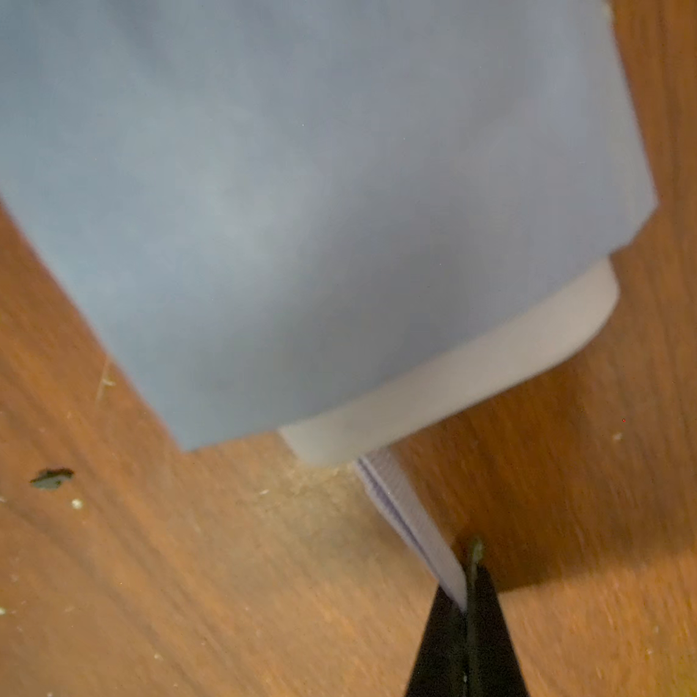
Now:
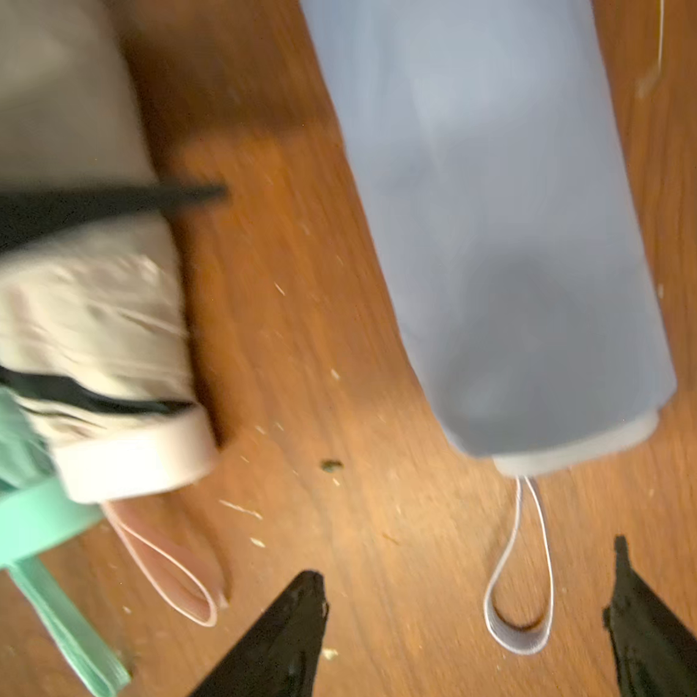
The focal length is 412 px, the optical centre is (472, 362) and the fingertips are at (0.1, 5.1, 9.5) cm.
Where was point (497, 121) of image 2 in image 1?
out of view
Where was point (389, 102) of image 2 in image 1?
out of view
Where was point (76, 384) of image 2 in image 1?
out of view
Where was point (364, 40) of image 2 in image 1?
out of view
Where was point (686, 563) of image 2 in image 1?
[682, 535]
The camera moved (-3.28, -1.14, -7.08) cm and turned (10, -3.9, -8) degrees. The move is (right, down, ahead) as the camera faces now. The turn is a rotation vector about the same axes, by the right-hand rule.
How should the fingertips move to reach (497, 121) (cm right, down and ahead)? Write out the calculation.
Match in image 1: out of view, so can't triangulate
Depth ≈ 12.4 cm
Right of the camera ≈ 0.8 cm
Down from the camera ≈ -6.7 cm
From the fingertips = (right, down, depth) - fingertips = (0.8, -6.7, 12.4) - (0.1, 5.1, 9.5) = (0.7, -11.8, 2.9) cm
If I closed now, would that point be between the fingertips? no
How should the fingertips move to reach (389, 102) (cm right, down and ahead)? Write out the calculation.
Match in image 1: out of view, so can't triangulate
Depth ≈ 12.8 cm
Right of the camera ≈ -2.6 cm
Down from the camera ≈ -7.5 cm
From the fingertips = (right, down, depth) - fingertips = (-2.6, -7.5, 12.8) - (0.1, 5.1, 9.5) = (-2.7, -12.6, 3.3) cm
If I closed now, would that point be between the fingertips? no
